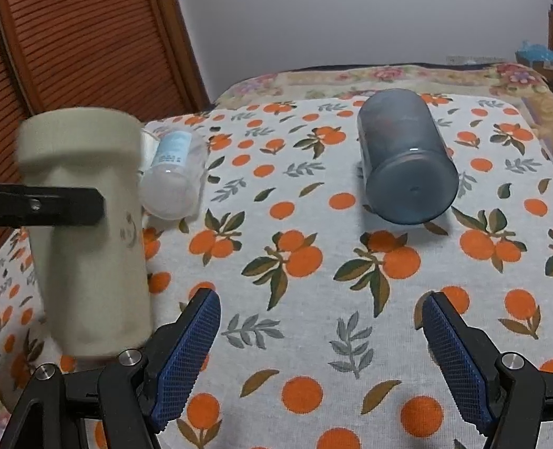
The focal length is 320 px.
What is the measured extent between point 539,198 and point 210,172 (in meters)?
0.314

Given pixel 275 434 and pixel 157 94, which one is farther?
pixel 157 94

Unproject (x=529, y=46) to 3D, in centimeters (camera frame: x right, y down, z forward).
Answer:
(144.6, -104.5, 123.9)

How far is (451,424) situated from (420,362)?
0.127 ft

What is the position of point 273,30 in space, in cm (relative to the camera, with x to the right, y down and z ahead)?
(-6.2, -133.1, 194.5)

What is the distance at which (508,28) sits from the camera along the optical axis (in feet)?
4.515

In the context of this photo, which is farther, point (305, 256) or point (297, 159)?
point (297, 159)

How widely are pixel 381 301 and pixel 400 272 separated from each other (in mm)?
24

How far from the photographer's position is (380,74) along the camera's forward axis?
1177 mm

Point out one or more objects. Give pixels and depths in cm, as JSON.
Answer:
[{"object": "blue-grey tumbler", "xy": [406, 164], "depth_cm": 18.0}, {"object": "cloth", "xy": [330, 280], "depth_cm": 20.0}, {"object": "cup", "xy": [88, 238], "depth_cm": 14.9}]

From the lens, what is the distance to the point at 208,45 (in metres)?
2.155

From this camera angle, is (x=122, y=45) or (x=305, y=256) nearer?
(x=305, y=256)

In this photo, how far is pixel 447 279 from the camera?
0.174 metres

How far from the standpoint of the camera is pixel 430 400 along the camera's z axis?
5.03 inches

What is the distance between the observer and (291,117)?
1.284ft

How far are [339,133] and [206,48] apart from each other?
2302mm

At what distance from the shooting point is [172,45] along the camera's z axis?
4.010ft

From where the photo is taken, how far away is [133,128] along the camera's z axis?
17.1cm
